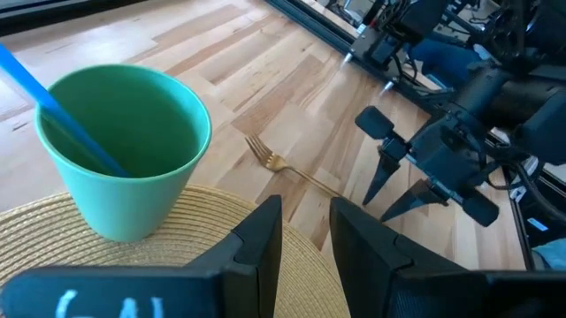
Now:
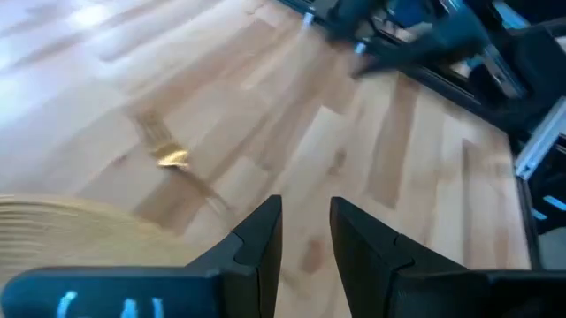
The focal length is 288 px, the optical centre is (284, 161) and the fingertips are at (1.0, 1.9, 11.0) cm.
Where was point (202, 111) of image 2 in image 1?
[286, 129]
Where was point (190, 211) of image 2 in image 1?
[295, 202]
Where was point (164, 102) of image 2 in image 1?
[259, 119]
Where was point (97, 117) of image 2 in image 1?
[217, 128]
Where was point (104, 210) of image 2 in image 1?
[237, 199]
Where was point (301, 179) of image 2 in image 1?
[361, 187]
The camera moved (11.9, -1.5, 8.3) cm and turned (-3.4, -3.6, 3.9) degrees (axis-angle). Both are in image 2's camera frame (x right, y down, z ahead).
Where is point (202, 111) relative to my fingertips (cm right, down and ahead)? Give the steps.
Match in image 1: (286, 129)
Lens distortion: small
Without the rotation = (286, 129) rotated by (3.4, 3.6, -3.9) degrees = (301, 111)
Shift in x = 301 − 202 = 99 px
Pixels from centre = 301 − 284 = 17 px
Depth = (focal length × move right − pixels from centre × move ahead) ÷ shift = (288 × 11.9 − 17 × 8.3) ÷ 99 = (3427.2 − 141.1) ÷ 99 = 3286.1 ÷ 99 = 33.2 cm
Right of the camera = (x − centre x) × depth ÷ focal length = (202 − 284) × 33.2 ÷ 288 = -9.5 cm
Down from the camera = (y − centre y) × depth ÷ focal length = (111 − 161) × 33.2 ÷ 288 = -5.8 cm
Offset = (right, down, depth) − fingertips = (-9.5, -5.8, 33.2) − (1.0, 1.9, 11.0) = (-10.5, -7.7, 22.2) cm
If I closed now, would that point be between the fingertips? no
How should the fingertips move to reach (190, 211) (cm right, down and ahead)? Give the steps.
Match in image 1: (295, 202)
Lens distortion: small
Without the rotation = (295, 202) rotated by (3.4, 3.6, -3.9) degrees = (315, 183)
Shift in x = 315 − 190 = 125 px
Pixels from centre = 315 − 284 = 31 px
Depth = (focal length × move right − pixels from centre × move ahead) ÷ shift = (288 × 11.9 − 31 × 8.3) ÷ 125 = (3427.2 − 257.3) ÷ 125 = 3169.9 ÷ 125 = 25.4 cm
Right of the camera = (x − centre x) × depth ÷ focal length = (190 − 284) × 25.4 ÷ 288 = -8.3 cm
Down from the camera = (y − centre y) × depth ÷ focal length = (211 − 161) × 25.4 ÷ 288 = 4.4 cm
Offset = (right, down, depth) − fingertips = (-8.3, 4.4, 25.4) − (1.0, 1.9, 11.0) = (-9.3, 2.5, 14.4) cm
If I closed now, would that point be between the fingertips? no
